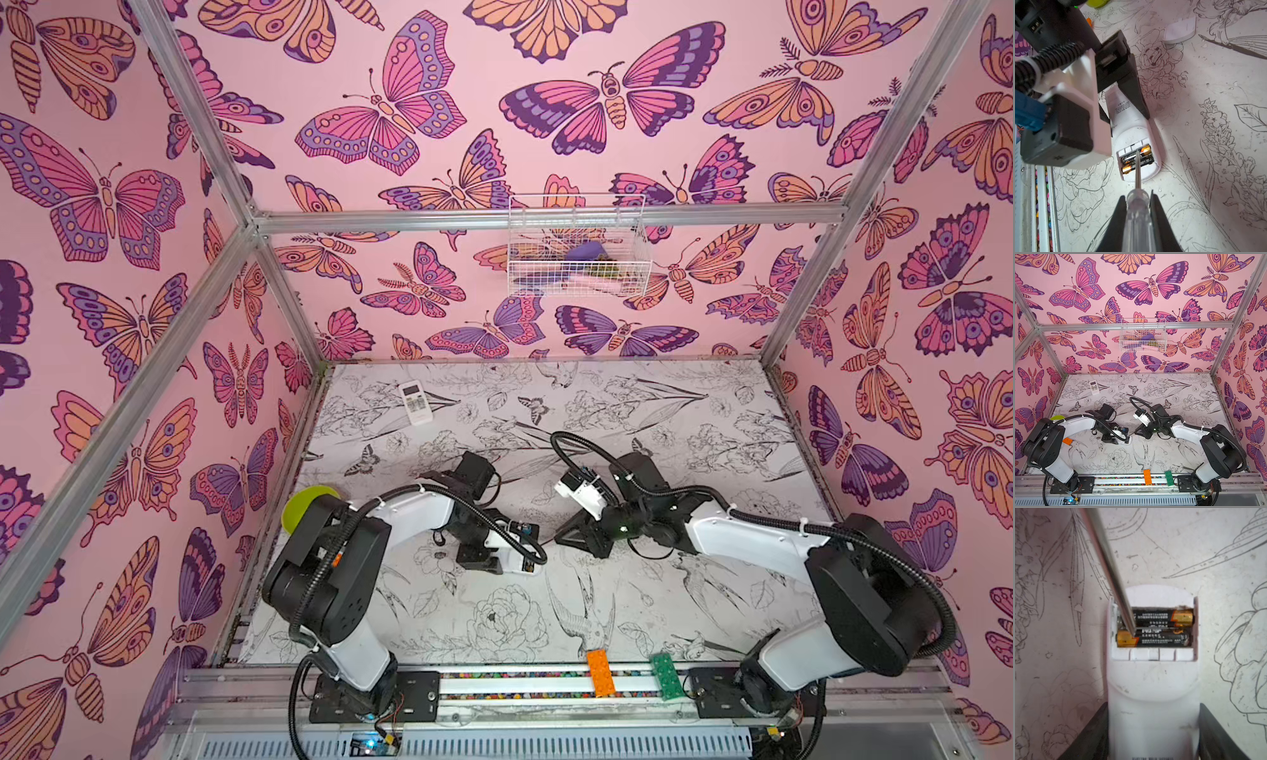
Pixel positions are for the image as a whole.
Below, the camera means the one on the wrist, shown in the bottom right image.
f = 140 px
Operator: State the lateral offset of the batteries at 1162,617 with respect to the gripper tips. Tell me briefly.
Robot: Roughly 0.6 cm right.
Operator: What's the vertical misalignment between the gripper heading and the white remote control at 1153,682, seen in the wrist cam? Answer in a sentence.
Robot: Go 2.9 cm up.
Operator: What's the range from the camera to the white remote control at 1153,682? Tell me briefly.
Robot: 7.9 cm or so.
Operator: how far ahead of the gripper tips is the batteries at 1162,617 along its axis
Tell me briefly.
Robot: Still 1.7 cm.
